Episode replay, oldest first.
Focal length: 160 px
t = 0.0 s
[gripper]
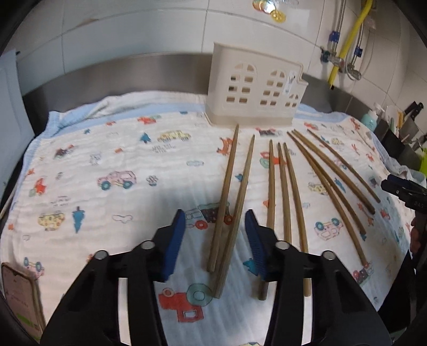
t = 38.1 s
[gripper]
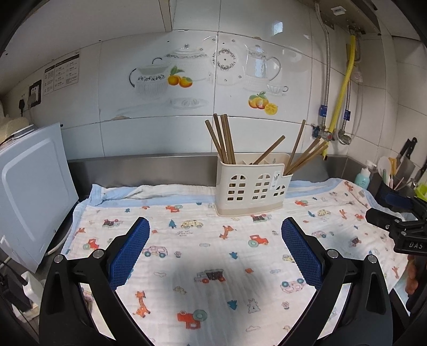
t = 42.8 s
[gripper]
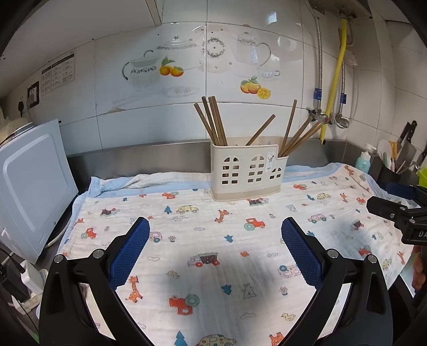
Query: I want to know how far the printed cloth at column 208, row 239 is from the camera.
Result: 294 millimetres
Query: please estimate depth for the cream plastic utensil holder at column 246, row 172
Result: 374 millimetres
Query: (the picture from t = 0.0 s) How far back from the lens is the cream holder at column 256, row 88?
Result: 238 millimetres
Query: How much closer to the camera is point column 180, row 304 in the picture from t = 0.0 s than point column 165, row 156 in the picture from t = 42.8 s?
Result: 353 millimetres
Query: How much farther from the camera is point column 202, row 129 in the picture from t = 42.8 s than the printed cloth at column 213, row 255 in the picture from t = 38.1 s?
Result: 176 millimetres
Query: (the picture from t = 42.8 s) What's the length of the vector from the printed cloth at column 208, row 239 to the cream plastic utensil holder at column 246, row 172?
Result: 175 millimetres
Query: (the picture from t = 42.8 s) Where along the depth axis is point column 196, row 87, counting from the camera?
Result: 406 millimetres
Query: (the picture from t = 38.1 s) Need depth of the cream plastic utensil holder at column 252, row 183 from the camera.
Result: 366 millimetres
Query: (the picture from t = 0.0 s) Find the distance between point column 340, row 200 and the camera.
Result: 198 millimetres
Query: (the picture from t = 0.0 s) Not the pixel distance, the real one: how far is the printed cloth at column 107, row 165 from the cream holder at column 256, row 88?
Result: 254 millimetres
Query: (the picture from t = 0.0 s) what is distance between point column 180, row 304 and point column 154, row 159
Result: 172 millimetres
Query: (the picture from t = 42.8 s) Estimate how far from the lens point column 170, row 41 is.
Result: 326 millimetres
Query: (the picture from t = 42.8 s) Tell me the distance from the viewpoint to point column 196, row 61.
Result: 369 millimetres
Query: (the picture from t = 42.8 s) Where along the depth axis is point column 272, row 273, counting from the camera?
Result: 224 millimetres
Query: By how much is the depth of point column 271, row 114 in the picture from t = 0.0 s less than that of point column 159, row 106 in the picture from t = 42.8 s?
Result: 122 millimetres
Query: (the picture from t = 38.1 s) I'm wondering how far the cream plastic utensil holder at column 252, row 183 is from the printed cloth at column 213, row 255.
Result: 179 millimetres
